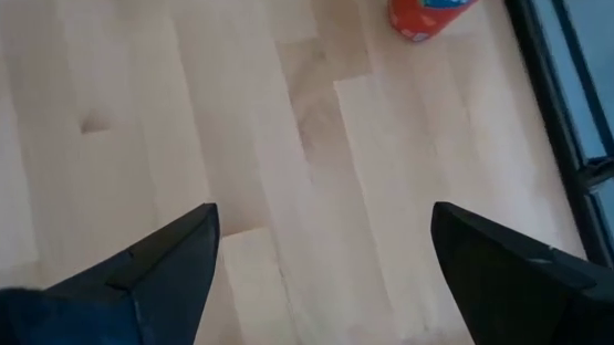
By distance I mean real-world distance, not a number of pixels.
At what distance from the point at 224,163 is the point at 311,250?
113mm

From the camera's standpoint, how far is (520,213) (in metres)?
0.398

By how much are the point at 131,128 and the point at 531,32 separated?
0.445 meters

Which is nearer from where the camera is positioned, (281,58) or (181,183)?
(181,183)

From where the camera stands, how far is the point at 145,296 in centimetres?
6.3

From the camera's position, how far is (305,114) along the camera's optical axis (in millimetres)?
351

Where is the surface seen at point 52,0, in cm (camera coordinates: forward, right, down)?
(30.4, -22.6, -15.3)

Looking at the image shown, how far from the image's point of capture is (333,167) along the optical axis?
0.351 meters

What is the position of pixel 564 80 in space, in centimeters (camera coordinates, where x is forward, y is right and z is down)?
(42.0, 29.6, -10.6)

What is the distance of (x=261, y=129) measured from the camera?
0.338 metres

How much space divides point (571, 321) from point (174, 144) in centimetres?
30.5

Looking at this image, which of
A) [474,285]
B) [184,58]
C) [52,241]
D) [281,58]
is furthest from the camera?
[281,58]

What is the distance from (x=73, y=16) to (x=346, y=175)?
0.288m

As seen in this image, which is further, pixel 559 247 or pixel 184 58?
pixel 559 247

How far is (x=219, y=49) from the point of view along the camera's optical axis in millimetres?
337

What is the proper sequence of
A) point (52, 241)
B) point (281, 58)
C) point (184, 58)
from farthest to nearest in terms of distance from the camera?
point (281, 58) > point (184, 58) > point (52, 241)

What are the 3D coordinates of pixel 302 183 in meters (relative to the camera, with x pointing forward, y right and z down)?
(0.341, -0.005, 0.010)

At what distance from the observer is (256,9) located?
35.2 centimetres

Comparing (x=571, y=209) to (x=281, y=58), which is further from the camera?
(x=571, y=209)

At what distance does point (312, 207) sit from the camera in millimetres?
340

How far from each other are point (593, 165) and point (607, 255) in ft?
0.324

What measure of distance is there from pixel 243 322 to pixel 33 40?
304 millimetres

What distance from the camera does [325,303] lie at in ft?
1.088
